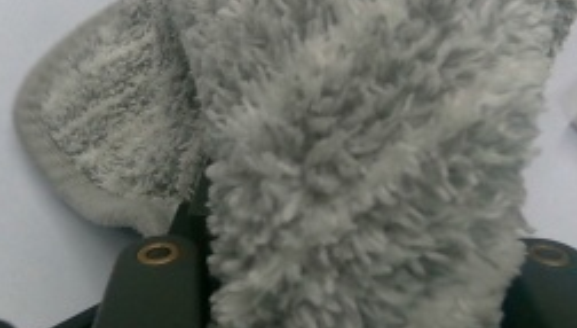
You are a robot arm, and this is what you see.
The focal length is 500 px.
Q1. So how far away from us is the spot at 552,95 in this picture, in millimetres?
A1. It's roughly 173 millimetres from the lens.

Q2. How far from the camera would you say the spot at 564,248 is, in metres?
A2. I'd estimate 0.079 metres.

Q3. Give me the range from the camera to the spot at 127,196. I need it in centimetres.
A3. Approximately 12.2 centimetres.

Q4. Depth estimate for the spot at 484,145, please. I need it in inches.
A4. About 2.6 inches from the camera.

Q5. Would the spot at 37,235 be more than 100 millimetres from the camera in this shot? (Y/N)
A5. Y.

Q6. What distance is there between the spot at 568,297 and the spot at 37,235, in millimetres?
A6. They're about 129 millimetres apart.

